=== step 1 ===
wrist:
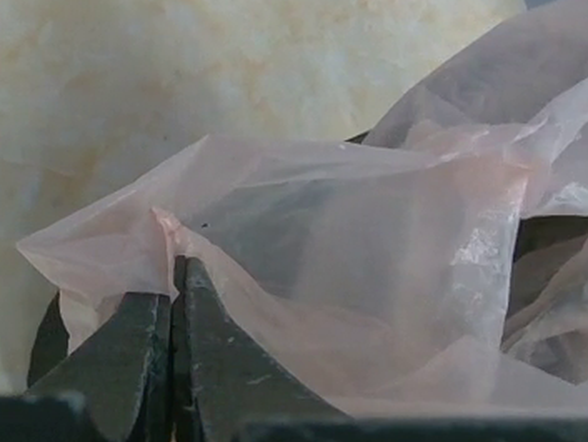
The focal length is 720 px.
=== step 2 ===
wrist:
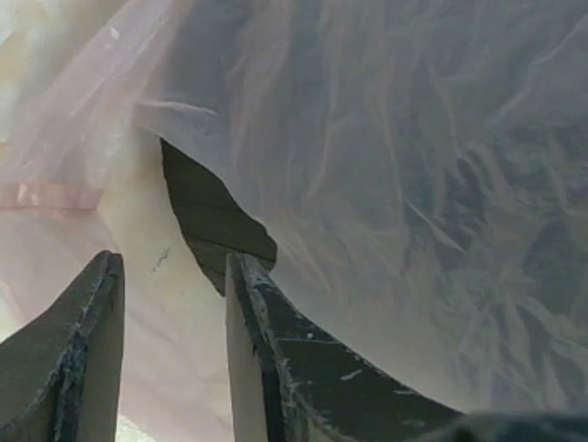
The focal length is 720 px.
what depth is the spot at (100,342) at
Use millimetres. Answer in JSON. {"result_mm": 102}
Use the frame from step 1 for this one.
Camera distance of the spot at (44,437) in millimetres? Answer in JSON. {"result_mm": 32}
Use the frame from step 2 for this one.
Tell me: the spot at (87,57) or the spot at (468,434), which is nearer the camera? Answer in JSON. {"result": "spot at (468,434)"}
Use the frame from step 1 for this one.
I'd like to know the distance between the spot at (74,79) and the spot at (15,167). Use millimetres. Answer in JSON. {"result_mm": 68}
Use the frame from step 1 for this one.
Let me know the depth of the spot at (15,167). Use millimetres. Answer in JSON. {"result_mm": 387}
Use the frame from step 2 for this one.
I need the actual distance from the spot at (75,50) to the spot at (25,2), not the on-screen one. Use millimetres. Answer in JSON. {"result_mm": 23}
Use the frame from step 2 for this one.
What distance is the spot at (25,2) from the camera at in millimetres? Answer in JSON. {"result_mm": 224}
